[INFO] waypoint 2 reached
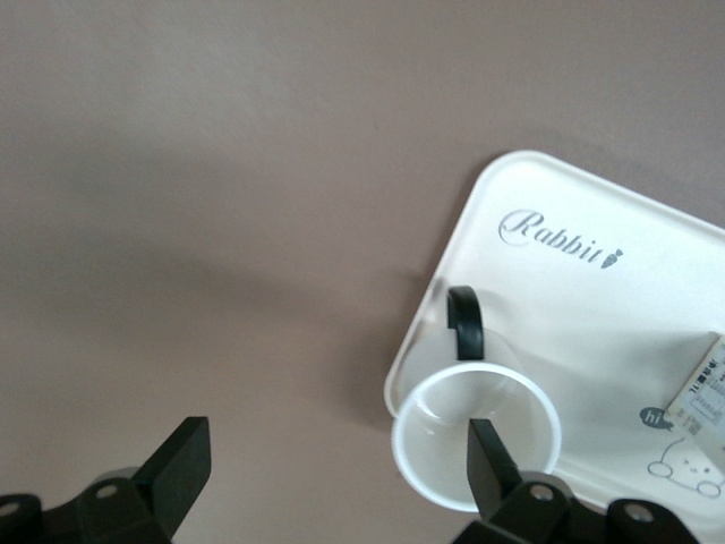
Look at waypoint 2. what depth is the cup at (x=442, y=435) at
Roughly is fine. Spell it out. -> Thirty-three centimetres
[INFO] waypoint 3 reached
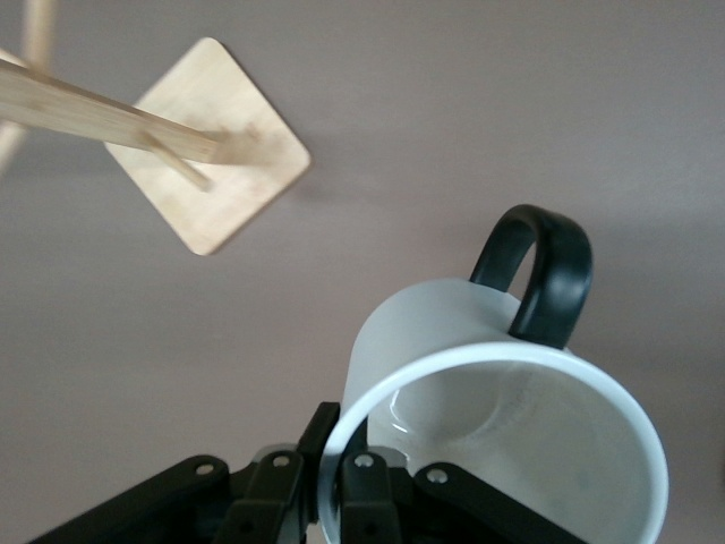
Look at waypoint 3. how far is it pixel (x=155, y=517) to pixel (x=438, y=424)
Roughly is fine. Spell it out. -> Thirteen centimetres
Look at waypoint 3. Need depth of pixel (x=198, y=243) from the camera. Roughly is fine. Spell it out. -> Forty-six centimetres
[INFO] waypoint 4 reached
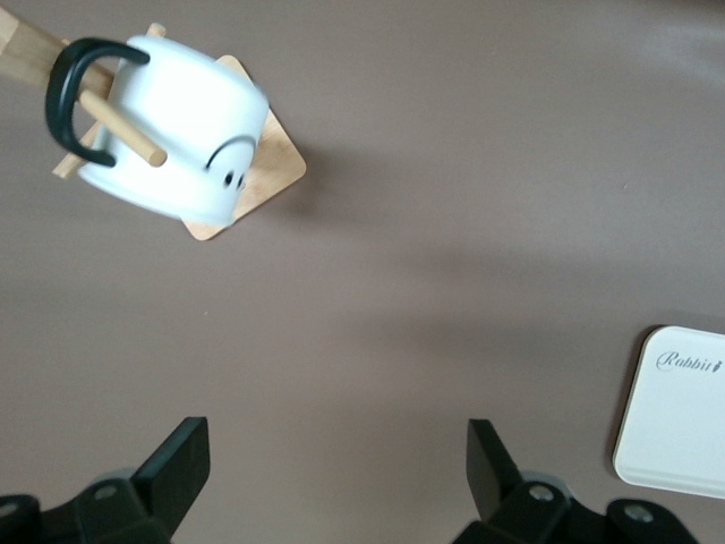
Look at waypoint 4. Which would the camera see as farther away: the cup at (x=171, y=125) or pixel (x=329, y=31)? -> Pixel (x=329, y=31)
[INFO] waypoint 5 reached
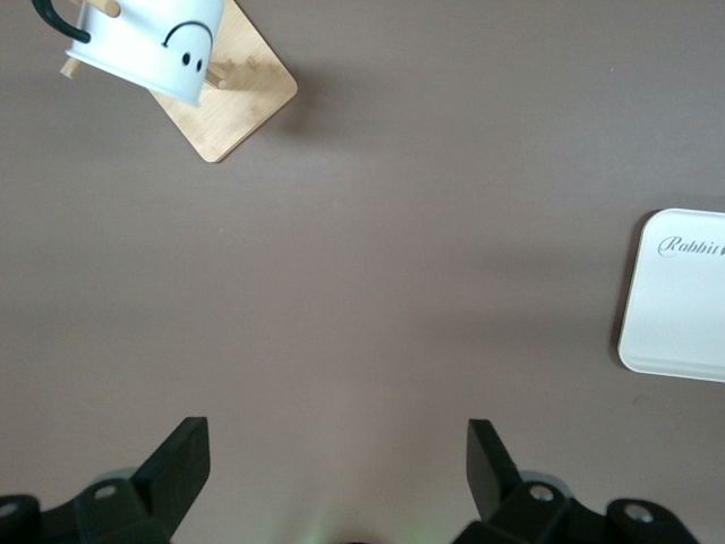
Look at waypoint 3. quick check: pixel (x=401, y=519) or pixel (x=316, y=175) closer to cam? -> Pixel (x=401, y=519)
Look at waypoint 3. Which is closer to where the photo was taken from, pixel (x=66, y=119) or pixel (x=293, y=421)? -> Pixel (x=66, y=119)
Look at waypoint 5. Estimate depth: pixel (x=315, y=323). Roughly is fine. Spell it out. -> Sixty-three centimetres
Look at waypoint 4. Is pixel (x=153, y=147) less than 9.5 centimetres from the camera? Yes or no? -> No
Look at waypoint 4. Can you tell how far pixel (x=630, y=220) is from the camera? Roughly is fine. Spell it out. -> Fifty-five centimetres
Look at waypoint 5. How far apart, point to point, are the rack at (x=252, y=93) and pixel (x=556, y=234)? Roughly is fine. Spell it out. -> Forty-four centimetres
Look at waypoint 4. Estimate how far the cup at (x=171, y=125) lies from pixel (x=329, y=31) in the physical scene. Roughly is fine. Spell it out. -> Thirty-four centimetres
